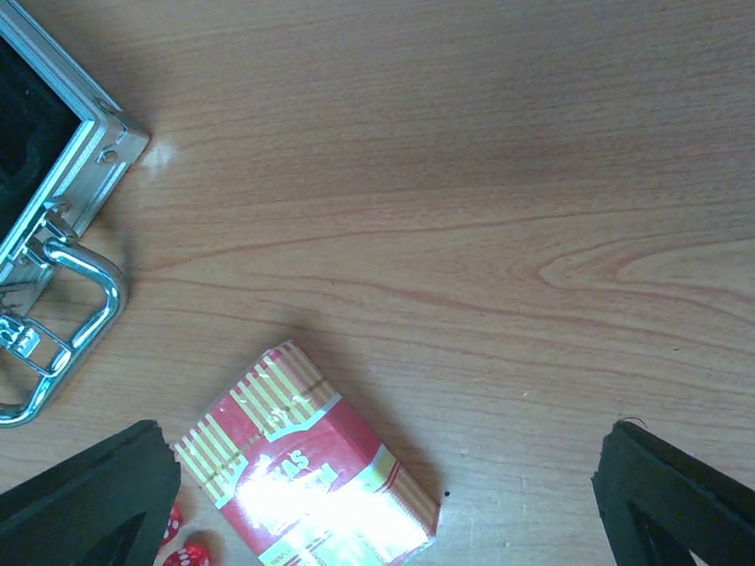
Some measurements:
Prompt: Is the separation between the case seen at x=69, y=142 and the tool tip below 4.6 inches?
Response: no

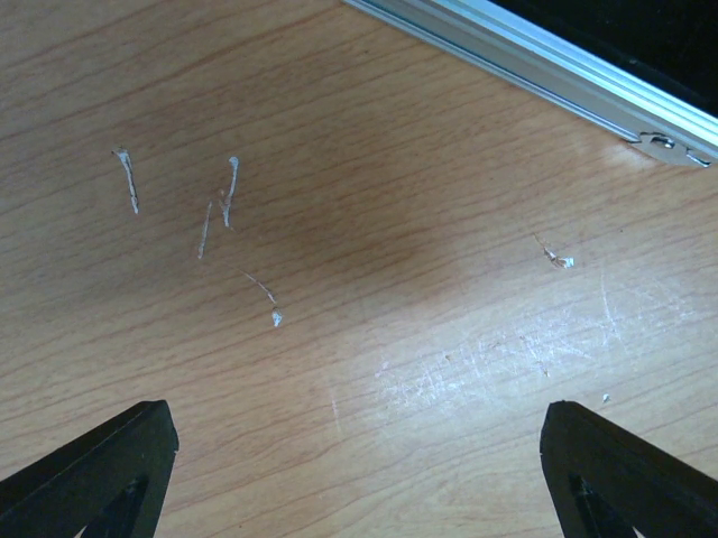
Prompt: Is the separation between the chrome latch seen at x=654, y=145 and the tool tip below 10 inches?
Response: yes

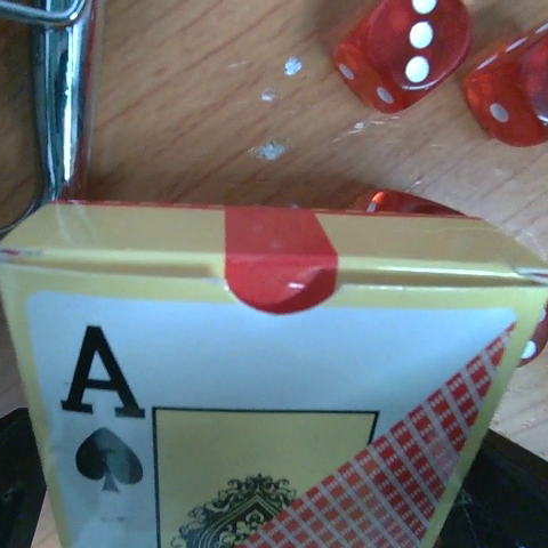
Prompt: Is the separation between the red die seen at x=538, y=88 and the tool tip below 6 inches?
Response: yes

